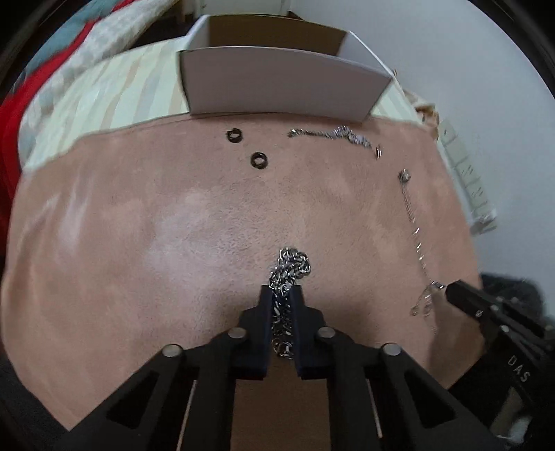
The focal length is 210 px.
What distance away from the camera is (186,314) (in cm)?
11.9

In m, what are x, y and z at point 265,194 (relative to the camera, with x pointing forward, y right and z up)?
(0.152, -0.010, 0.030)

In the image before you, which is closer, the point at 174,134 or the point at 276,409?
the point at 276,409

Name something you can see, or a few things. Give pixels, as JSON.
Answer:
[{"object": "thick chain", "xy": [290, 269]}]

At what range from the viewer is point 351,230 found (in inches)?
6.14

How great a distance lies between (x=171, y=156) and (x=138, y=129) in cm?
5.8

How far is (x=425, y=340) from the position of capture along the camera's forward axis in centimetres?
14.1

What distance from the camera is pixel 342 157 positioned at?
0.576ft

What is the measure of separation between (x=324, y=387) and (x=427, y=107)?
842 millimetres

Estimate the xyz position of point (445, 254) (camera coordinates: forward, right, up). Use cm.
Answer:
(17.0, 17.2, -1.9)

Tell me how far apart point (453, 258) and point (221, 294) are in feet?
0.747

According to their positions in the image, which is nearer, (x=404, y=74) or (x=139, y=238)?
(x=139, y=238)

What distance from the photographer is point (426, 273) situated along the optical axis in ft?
0.521

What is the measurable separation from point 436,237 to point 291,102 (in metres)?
0.189

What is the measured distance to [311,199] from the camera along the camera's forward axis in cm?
15.7

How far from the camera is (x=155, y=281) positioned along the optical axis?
0.121m

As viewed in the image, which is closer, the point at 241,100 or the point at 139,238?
the point at 139,238

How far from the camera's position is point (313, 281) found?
14.0cm
